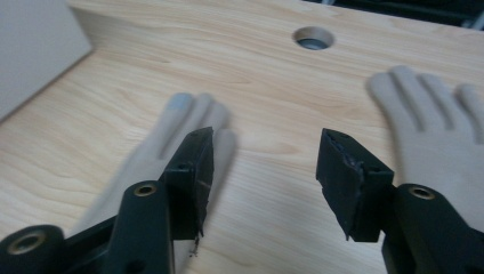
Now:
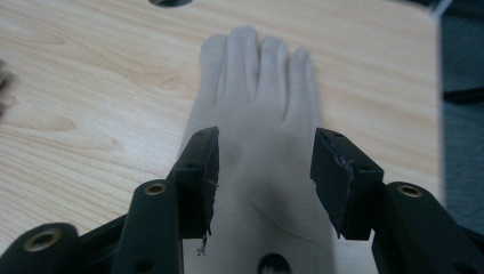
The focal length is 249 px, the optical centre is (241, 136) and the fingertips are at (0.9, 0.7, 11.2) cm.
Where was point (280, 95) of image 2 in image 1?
[466, 123]
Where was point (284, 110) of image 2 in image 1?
[475, 135]
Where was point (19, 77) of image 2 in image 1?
[232, 111]
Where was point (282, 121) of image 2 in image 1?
[478, 144]
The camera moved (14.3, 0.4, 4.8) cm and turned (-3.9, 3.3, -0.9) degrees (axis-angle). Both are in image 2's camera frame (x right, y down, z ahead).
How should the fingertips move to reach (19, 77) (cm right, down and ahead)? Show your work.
Same point in image 1: (232, 111)
Lens distortion: small
Corrected for the turn = (232, 111) rotated by (3.9, -3.3, 0.9) degrees = (218, 93)
Parallax in x = 218 - 19 = 199 px
Pixels from centre = 218 - 241 = -23 px
Depth = (focal length * move right - pixels from centre * move ahead) / parallax = (249 * 14.3 - (-23) * 4.8) / 199 = (3560.7 - (-110.4)) / 199 = 3671.1 / 199 = 18.4 cm
Right of the camera ≈ -16.5 cm
Down from the camera ≈ -4.5 cm
From the fingertips = (right, down, depth) - fingertips = (-16.5, -4.5, 18.4) - (0.9, 0.7, 11.2) = (-17.4, -5.2, 7.2) cm
Between the fingers? no
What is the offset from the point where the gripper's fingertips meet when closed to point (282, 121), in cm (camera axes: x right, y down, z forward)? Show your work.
Same point in image 1: (478, 144)
Lens distortion: small
Corrected for the turn = (478, 144) rotated by (3.9, -3.3, 0.9) degrees = (452, 130)
Parallax in x = 452 - 282 = 170 px
Pixels from centre = 452 - 241 = 211 px
Depth = (focal length * move right - pixels from centre * move ahead) / parallax = (249 * 14.3 - 211 * 4.8) / 170 = (3560.7 - 1012.8) / 170 = 2547.9 / 170 = 15.0 cm
Right of the camera = (x - centre x) * depth / focal length = (282 - 241) * 15.0 / 249 = 2.5 cm
Down from the camera = (y - centre y) * depth / focal length = (121 - 136) * 15.0 / 249 = -0.9 cm
From the fingertips = (right, down, depth) - fingertips = (2.5, -0.9, 15.0) - (0.9, 0.7, 11.2) = (1.6, -1.6, 3.8) cm
Between the fingers? no
